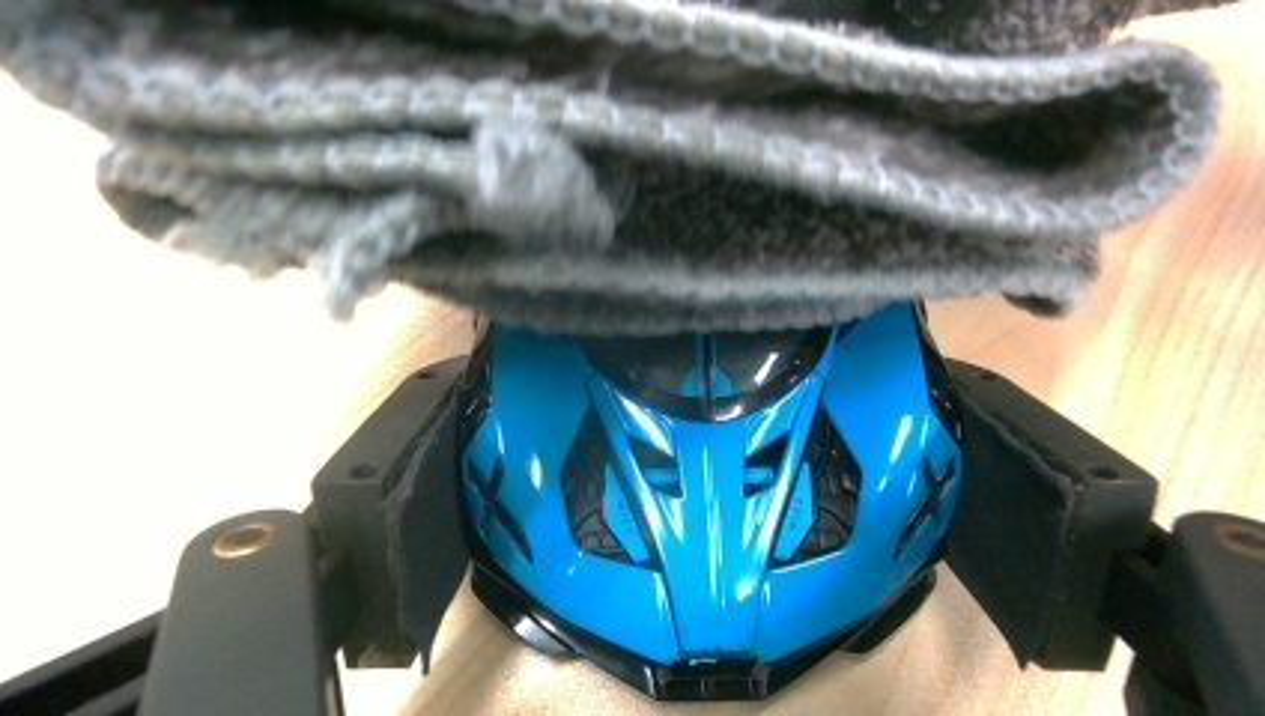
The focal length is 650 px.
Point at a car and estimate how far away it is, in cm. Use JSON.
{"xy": [708, 478], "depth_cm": 7.6}
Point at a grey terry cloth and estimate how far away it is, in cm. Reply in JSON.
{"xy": [613, 165], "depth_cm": 5.5}
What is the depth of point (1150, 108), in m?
0.062
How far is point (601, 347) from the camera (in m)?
0.083
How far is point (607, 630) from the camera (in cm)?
7.3
